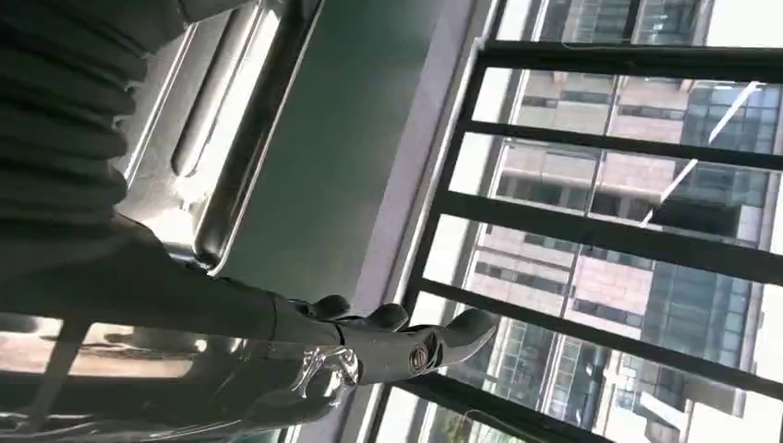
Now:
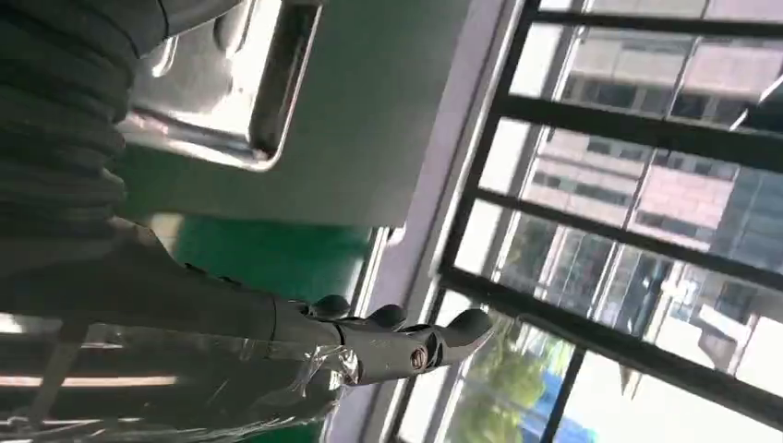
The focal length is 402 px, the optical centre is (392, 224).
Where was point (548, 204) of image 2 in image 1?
[491, 293]
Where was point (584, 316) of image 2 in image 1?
[533, 408]
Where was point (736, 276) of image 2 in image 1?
[666, 362]
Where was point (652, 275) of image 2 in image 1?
[593, 362]
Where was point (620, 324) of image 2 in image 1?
[570, 415]
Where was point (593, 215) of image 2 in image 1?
[533, 304]
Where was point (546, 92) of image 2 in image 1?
[482, 189]
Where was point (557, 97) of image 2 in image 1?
[493, 194]
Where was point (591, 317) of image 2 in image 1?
[540, 408]
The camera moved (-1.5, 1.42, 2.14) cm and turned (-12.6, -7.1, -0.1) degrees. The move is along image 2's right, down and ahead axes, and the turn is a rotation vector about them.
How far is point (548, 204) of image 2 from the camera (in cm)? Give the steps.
Match in image 1: (491, 293)
Lens distortion: small
With the camera's turn undone = (491, 293) rotated by (12.6, 7.1, 0.1) degrees = (544, 205)
Parallax in x = 544 - 548 = -4 px, too small to triangulate
Depth by eye ≈ 231.3 cm
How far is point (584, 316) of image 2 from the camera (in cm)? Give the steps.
Match in image 1: (533, 408)
Lens distortion: small
With the camera's turn undone = (533, 408) rotated by (12.6, 7.1, 0.1) degrees = (579, 316)
Parallax in x = 579 - 584 = -5 px, too small to triangulate
Depth by eye ≈ 221.2 cm
